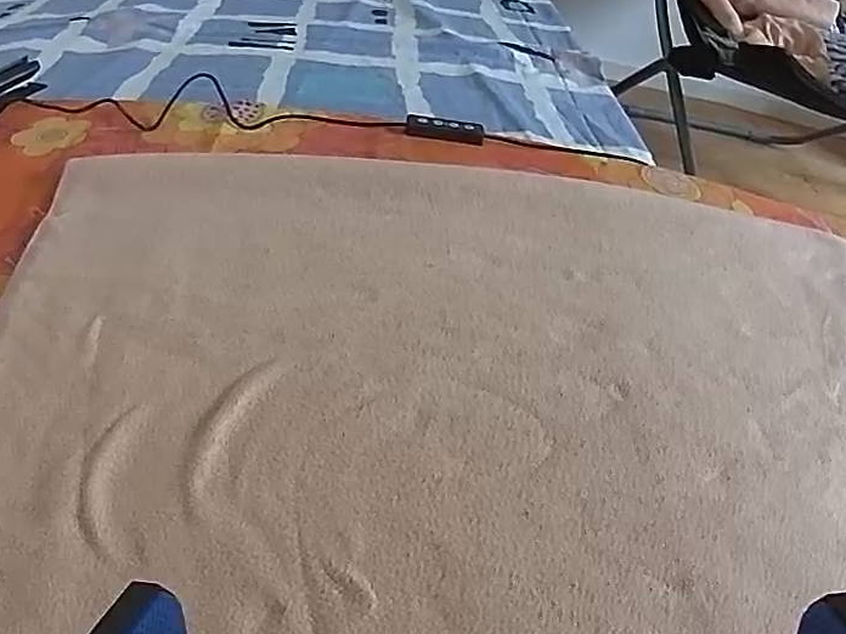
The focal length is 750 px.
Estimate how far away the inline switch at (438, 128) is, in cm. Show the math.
True span ~ 6.9 cm
Edge pixels: (404, 123), (484, 135)
Span in pixels = sqrt((484 - 404)**2 + (135 - 123)**2) = 81 px
Depth = focal length * true span / span in pixels = 750 * 6.9 / 81 = 63.9 cm
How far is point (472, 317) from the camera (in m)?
0.43
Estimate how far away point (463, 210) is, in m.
0.51
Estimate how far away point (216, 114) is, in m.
0.58
